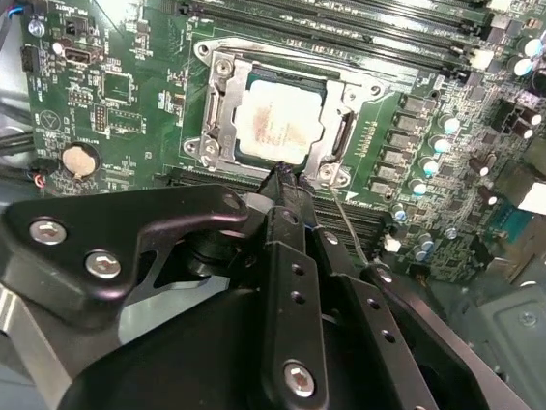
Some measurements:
Query: how far away is the point at 531,394 from the camera in this shot
Measure in cm.
Result: 18.0 cm.
Query: Need depth of the point at 398,259 from the camera. Measure in cm.
Result: 27.0 cm.
Query: Measure how far the point at 531,394 and the point at 21,336 are from each other. Measure in cm.
Result: 21.1 cm.
Query: Give the depth of the point at 59,290 relative to the camera. Measure in cm.
Result: 6.3 cm.
Query: Please determine whether the point at 25,5 is closer to the camera than the point at 201,324.
Result: No.
Query: So how far away from us is the point at 21,336 in this picture in cm?
Result: 6.6 cm.
Query: How far does the camera sit from the point at 503,102 in cm?
Result: 20.9 cm.
